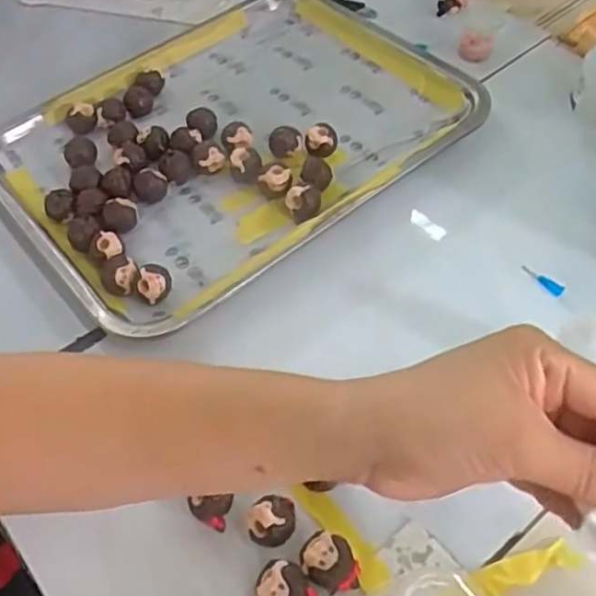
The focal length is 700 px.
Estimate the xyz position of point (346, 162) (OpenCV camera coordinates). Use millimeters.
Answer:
(37, -106, 546)

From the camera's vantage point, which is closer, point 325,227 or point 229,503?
point 229,503

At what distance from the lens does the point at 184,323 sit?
43.9cm

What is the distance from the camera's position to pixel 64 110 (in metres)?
0.570

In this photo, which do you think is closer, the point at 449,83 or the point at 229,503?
the point at 229,503

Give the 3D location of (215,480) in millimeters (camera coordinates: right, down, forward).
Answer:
(-35, 77, 302)

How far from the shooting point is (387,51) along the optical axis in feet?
2.085

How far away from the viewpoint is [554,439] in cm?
26.7

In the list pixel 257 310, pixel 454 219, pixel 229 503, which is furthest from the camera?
pixel 454 219

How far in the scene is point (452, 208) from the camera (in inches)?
19.88

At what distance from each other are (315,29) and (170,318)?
356mm

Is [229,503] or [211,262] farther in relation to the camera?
[211,262]

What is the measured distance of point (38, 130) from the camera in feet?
1.884

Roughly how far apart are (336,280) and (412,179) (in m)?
0.104

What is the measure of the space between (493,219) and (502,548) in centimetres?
22.5

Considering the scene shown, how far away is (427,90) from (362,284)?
0.214 meters

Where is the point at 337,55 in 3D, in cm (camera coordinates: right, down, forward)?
(3.5, -21.8, 62.5)

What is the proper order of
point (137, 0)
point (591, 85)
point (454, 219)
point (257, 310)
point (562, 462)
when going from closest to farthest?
point (562, 462), point (257, 310), point (454, 219), point (591, 85), point (137, 0)

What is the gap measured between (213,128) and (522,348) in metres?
0.354

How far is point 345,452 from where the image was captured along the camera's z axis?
280 mm

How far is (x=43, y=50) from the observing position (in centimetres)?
68.8

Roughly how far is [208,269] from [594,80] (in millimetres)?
340

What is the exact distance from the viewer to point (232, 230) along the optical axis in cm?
50.0
